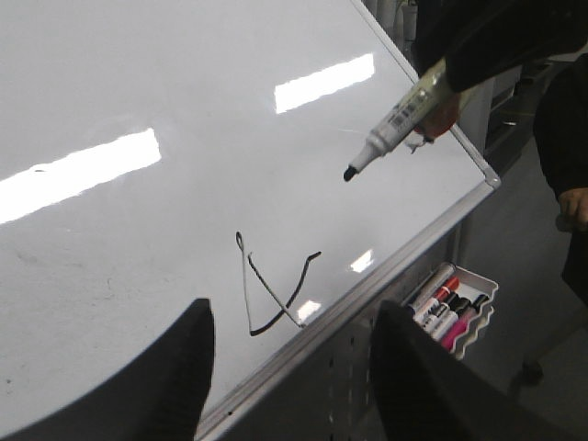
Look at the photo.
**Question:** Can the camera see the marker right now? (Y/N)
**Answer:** Y.

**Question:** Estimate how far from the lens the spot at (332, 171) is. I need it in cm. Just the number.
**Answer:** 46.3

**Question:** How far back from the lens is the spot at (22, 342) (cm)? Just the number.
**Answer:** 26.7

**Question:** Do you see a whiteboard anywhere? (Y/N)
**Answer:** Y.

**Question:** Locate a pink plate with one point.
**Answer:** No pink plate visible.

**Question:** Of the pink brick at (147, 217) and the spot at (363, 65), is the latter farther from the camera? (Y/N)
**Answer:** Pink brick not found.

